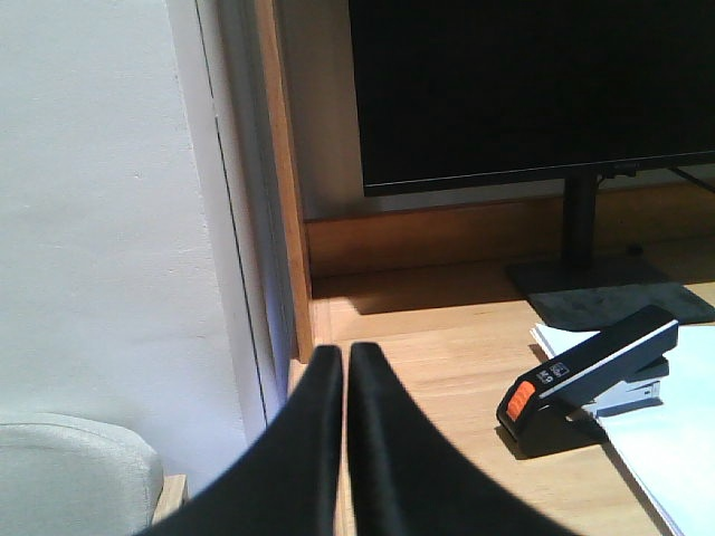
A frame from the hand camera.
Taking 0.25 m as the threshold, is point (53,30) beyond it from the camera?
yes
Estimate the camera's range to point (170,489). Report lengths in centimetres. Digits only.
51.3
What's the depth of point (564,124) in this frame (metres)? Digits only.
0.539
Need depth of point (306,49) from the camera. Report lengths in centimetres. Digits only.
69.5
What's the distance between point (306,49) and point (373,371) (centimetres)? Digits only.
65.6
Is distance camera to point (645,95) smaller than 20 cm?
no
